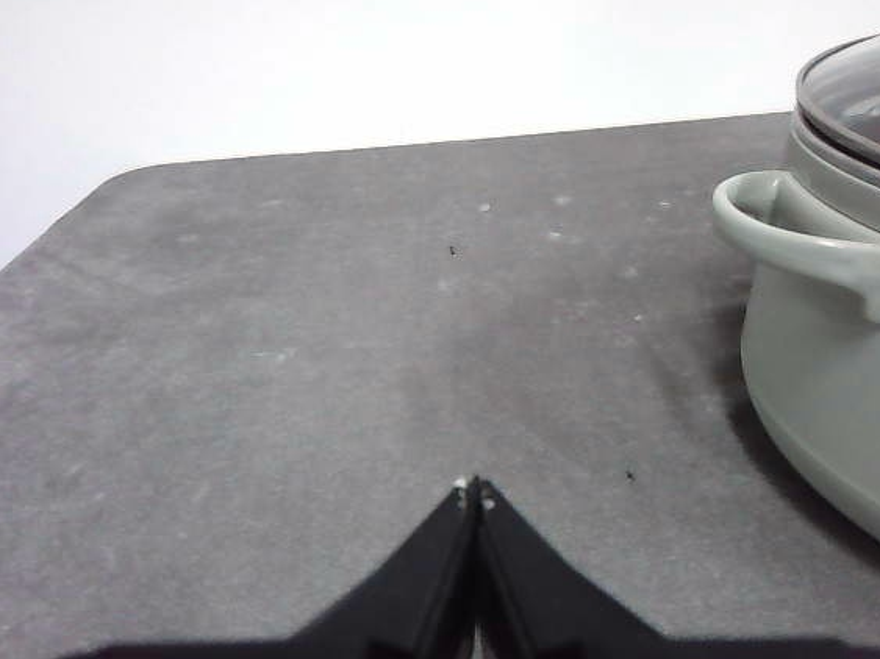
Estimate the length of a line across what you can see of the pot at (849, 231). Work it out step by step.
Physical span ≈ 17.7 cm
Opposite edges: (837, 49), (837, 508)
Span in pixels = 508 − 49 = 459 px
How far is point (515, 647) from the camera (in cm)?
8.5
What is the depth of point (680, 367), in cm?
36.6
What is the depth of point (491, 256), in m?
0.491
